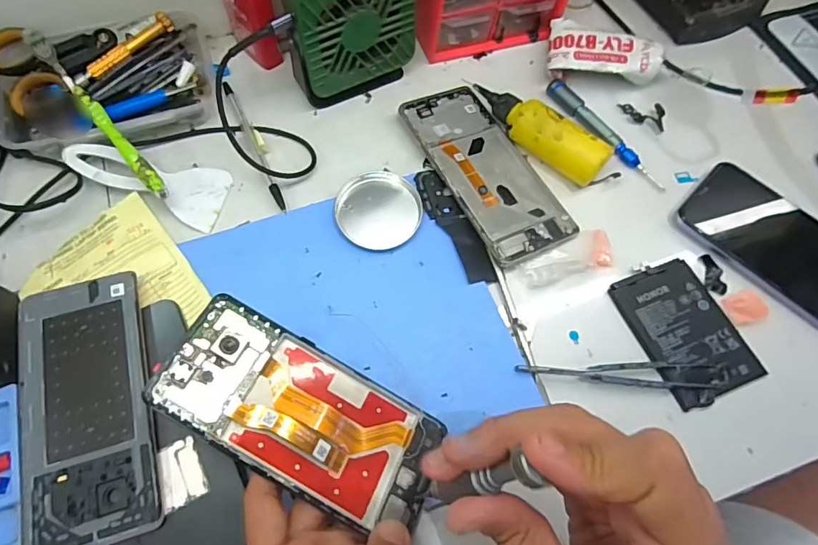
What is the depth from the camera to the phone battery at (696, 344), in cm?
33.9
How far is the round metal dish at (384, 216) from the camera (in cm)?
37.1
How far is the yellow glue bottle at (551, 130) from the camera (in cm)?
39.5
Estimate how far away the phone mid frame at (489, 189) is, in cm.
39.1
